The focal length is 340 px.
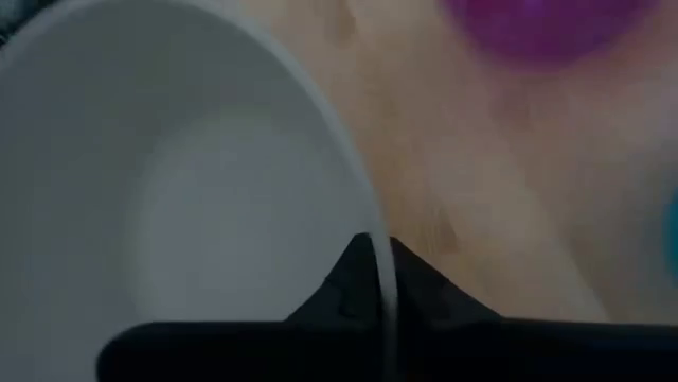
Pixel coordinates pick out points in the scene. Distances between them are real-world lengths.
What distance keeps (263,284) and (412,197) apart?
107 mm

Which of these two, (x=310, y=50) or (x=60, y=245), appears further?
(x=310, y=50)

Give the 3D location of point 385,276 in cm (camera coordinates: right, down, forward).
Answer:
(1.0, 2.0, 8.1)

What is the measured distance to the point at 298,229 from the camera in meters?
0.14

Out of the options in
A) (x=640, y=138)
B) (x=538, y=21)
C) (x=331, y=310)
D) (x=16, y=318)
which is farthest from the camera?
(x=538, y=21)

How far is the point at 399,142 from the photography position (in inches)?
8.79

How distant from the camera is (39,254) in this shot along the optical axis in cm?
14.5

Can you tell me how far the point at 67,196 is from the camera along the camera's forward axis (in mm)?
150

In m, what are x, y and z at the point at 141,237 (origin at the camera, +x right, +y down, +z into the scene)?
(-0.095, 0.021, 0.162)

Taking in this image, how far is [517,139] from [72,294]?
23.4cm

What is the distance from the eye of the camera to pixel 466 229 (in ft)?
0.64

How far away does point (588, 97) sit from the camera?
0.589 feet

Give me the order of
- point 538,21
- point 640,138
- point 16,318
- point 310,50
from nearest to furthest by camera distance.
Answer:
point 16,318, point 640,138, point 538,21, point 310,50

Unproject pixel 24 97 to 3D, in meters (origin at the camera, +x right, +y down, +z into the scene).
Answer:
(-0.120, -0.036, 0.129)

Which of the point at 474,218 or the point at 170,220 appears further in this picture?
the point at 474,218

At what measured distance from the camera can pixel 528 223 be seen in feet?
0.59

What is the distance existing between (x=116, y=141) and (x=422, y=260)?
0.14 m

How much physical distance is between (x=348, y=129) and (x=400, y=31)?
79 mm

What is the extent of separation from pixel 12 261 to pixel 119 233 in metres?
0.04

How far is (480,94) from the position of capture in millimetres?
206

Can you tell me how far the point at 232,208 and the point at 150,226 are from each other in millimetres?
44

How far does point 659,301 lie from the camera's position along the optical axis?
15.1 cm

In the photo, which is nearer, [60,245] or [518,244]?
[60,245]
